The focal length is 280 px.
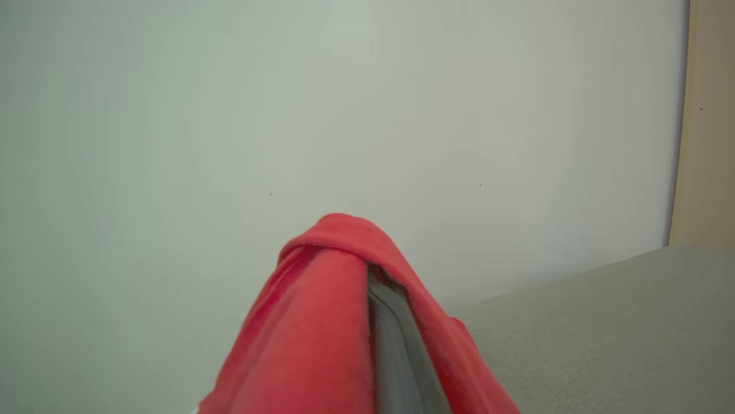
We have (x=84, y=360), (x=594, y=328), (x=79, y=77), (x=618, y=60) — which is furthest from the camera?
(x=618, y=60)

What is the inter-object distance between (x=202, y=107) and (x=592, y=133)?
101.9 centimetres

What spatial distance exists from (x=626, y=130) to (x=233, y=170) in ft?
3.66

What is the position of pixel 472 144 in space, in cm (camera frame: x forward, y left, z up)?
(70.9, -27.5, 21.9)

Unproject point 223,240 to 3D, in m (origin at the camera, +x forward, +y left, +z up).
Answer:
(0.626, 0.318, -0.023)

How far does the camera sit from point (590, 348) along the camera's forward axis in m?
0.35

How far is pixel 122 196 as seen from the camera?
0.56 m

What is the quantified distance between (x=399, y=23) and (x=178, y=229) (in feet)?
2.19

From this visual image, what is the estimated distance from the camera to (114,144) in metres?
0.54

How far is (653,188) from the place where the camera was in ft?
2.92

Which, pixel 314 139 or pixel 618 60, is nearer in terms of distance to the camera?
pixel 314 139

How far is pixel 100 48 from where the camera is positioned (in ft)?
1.66

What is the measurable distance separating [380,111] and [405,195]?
20.6 cm

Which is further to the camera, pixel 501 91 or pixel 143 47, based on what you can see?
pixel 501 91

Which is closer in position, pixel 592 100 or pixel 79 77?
pixel 79 77

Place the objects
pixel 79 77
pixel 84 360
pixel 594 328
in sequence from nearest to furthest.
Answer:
pixel 594 328
pixel 79 77
pixel 84 360

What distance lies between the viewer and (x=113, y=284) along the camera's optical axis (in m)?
0.59

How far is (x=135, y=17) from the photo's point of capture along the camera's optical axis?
508 mm

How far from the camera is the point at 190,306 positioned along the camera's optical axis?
63.7 centimetres

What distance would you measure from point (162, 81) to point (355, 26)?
41.5cm

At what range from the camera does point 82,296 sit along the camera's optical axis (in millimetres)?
579

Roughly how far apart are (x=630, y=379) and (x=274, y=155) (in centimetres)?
68.0

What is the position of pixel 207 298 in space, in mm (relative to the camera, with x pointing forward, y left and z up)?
(642, 364, -159)
